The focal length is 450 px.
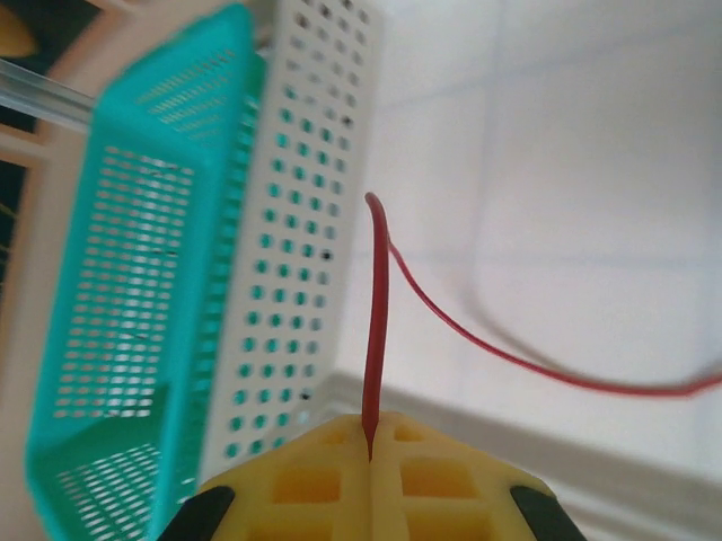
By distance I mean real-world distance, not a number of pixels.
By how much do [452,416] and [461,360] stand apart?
29 mm

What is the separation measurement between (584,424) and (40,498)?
38.8 centimetres

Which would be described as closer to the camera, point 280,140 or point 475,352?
point 475,352

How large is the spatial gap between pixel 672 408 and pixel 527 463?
6.5 cm

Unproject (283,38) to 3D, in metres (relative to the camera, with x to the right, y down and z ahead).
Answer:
(-0.044, -0.134, 0.251)

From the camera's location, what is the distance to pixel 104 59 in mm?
490

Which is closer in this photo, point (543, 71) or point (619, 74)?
point (619, 74)

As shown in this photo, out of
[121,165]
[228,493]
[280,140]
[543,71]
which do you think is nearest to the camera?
[228,493]

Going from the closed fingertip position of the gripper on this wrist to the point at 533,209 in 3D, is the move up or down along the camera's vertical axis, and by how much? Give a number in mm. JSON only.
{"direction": "up", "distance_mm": 67}

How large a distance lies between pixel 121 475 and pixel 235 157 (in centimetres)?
28.8

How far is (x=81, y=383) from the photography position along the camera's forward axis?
403 millimetres

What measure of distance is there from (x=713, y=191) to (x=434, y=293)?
0.426ft

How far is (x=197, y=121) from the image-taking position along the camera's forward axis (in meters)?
0.387

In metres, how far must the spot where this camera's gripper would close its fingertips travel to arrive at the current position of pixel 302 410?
0.195

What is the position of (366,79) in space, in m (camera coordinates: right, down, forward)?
(0.004, -0.131, 0.298)

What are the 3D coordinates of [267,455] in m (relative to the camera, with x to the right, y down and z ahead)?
(-0.015, 0.030, 0.073)

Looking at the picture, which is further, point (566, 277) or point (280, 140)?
point (280, 140)

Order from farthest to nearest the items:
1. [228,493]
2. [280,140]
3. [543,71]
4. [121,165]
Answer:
[121,165]
[280,140]
[543,71]
[228,493]

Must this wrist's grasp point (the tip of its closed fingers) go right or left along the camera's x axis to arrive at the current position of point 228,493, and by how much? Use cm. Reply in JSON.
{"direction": "left", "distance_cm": 2.1}

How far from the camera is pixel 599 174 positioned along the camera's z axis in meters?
0.198

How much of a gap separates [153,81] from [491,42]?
0.253 meters

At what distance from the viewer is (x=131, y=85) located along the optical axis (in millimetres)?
362

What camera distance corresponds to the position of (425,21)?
280 millimetres

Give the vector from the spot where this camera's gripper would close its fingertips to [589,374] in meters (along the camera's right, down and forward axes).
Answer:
(0.096, 0.008, 0.096)

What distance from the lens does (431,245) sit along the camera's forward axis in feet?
0.832

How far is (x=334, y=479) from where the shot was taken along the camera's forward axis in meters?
0.069

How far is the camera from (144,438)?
0.408 m
